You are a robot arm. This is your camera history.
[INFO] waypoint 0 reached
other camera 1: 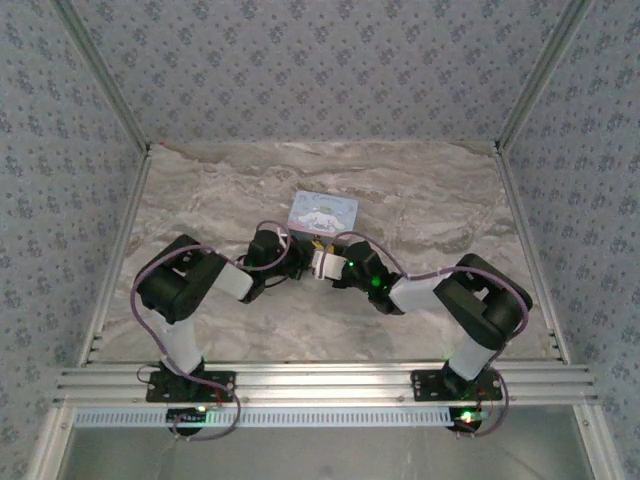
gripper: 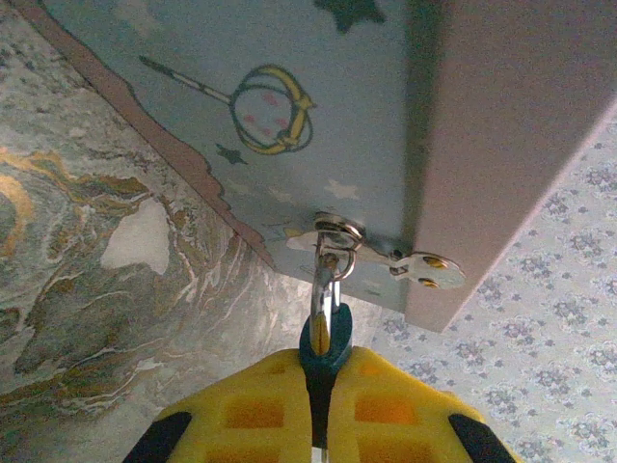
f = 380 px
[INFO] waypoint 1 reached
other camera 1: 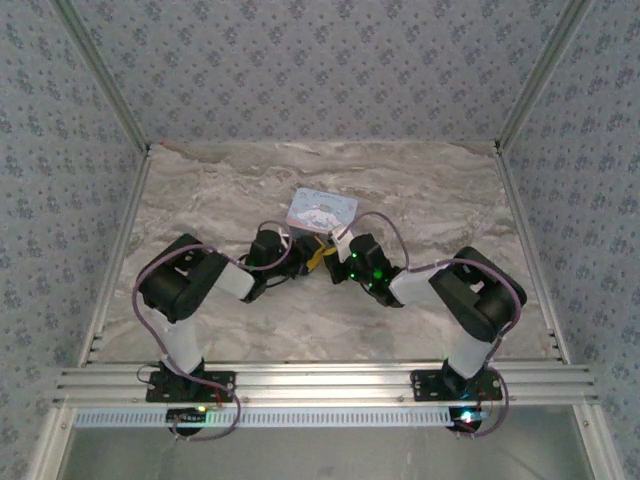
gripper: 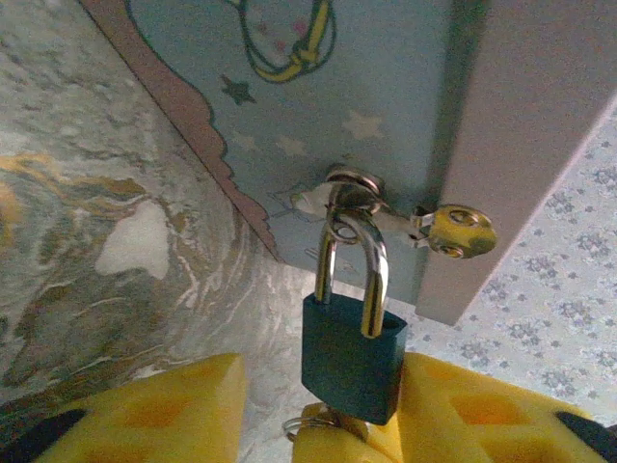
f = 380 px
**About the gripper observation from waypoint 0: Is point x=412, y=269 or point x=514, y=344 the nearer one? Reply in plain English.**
Point x=412, y=269, it seems.

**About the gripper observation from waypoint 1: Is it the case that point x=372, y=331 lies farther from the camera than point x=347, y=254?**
No

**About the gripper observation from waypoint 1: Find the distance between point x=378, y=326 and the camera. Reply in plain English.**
Close to 8.1 cm.

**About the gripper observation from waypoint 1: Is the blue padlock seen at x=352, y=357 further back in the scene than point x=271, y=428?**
No

